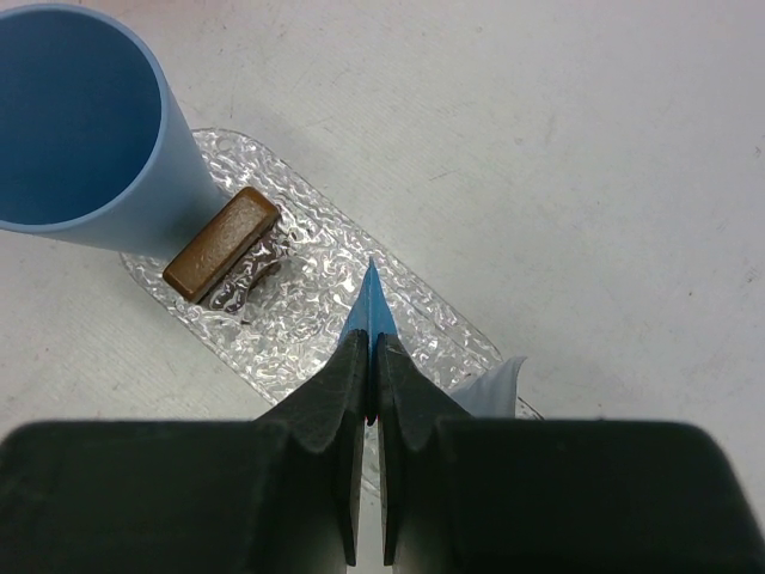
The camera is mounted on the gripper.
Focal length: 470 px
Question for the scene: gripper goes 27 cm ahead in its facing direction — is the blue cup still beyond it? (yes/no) No.
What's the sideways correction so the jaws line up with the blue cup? 14.9 cm to the left.
